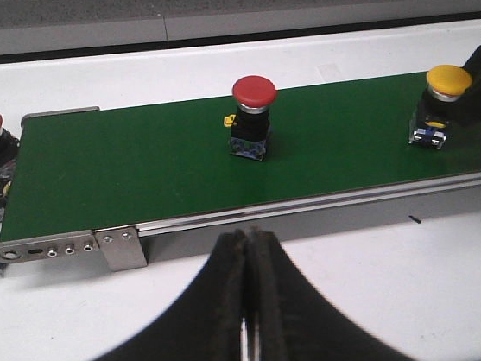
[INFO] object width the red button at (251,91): 4 cm
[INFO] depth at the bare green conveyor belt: 40 cm
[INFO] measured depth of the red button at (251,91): 35 cm
